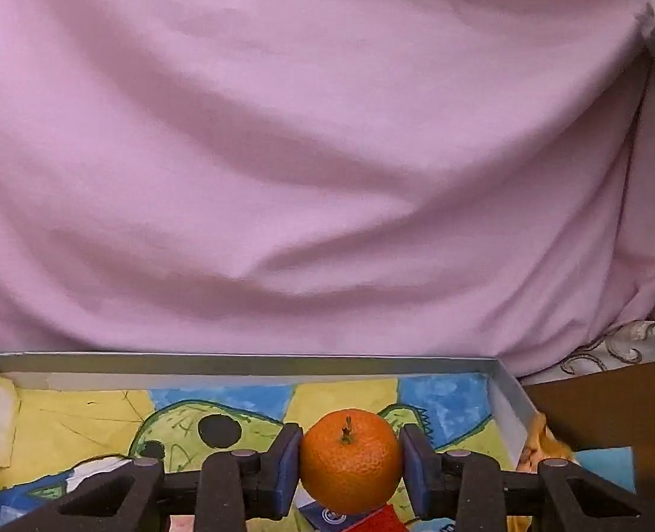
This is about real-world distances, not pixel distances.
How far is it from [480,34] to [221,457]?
1.024 ft

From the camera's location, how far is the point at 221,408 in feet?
0.811

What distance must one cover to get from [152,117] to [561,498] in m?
0.250

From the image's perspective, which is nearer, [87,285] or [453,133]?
[87,285]

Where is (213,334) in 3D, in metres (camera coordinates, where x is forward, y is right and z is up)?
(0.261, -0.069, -0.040)

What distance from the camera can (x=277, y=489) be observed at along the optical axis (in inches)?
3.69

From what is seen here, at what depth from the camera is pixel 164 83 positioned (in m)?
0.222

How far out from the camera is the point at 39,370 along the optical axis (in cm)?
22.6

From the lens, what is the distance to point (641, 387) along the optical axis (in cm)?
24.5

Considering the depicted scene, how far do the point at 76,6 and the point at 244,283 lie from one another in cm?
20.1

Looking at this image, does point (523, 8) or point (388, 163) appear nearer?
point (388, 163)

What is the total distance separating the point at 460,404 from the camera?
0.906 feet

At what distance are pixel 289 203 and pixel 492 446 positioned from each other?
0.647 ft

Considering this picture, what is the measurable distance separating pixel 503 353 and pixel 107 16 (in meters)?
0.338

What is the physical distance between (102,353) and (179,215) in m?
0.092

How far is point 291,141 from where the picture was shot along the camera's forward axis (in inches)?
9.63

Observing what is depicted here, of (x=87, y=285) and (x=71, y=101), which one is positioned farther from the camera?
(x=87, y=285)

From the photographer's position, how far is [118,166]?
0.735ft

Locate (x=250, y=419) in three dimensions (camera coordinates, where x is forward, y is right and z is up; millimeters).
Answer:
(245, -45, -88)

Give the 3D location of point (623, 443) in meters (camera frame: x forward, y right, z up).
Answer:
(0.201, 0.173, -0.098)

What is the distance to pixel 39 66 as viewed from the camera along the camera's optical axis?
0.200 m
